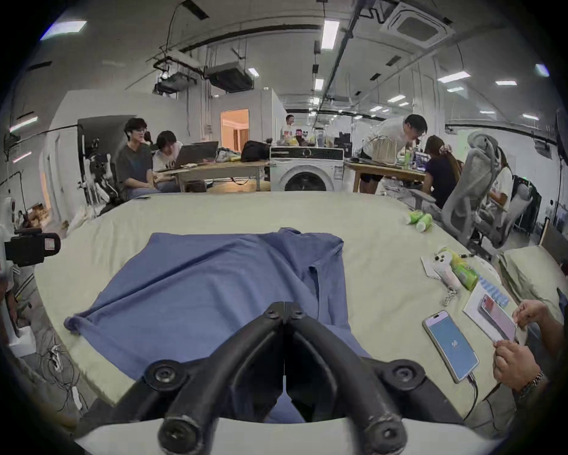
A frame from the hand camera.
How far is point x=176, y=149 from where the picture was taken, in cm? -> 147.6 cm
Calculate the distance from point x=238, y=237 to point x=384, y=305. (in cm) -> 40.8 cm
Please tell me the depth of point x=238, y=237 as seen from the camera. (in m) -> 0.488 m
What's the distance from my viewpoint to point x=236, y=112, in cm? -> 522.8 cm
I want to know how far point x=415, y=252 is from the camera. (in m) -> 0.427 m
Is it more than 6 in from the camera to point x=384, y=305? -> Yes
